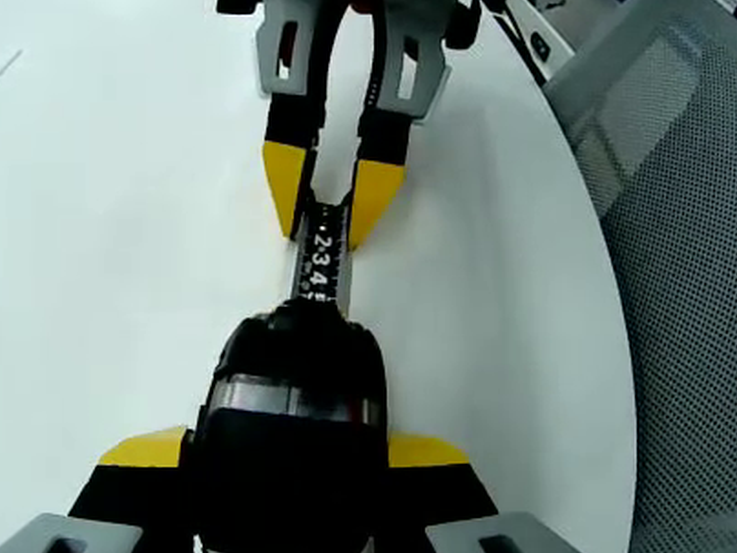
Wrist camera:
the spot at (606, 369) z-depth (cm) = 18.9
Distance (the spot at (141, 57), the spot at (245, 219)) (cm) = 22.2
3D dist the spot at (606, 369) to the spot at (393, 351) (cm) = 12.9
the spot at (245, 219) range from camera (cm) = 19.7
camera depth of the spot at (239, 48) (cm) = 28.0
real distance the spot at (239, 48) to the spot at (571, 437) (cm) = 36.7
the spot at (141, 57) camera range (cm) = 26.4
